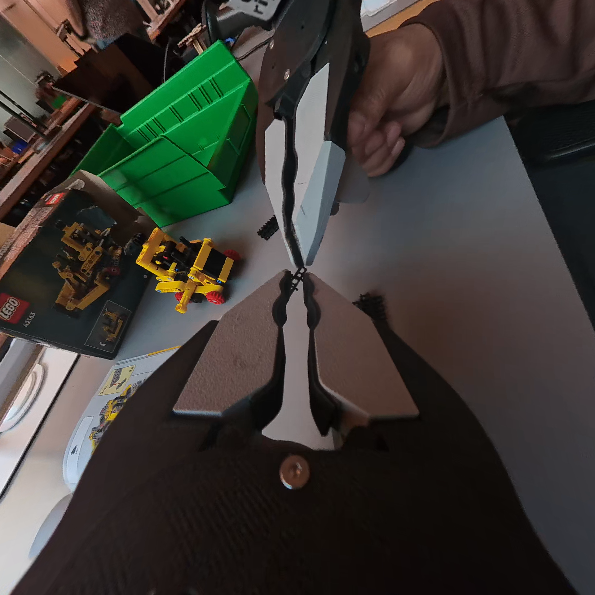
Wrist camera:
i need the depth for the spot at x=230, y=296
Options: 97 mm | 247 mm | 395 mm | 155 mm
247 mm
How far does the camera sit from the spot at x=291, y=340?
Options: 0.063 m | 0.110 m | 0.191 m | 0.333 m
0.191 m
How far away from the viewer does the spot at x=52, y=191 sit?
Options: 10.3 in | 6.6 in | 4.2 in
10.3 in
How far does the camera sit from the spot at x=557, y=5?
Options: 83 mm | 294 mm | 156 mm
156 mm
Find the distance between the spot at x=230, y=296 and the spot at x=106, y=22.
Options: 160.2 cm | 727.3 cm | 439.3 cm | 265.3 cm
265.3 cm
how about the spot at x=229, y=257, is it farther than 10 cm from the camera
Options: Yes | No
Yes
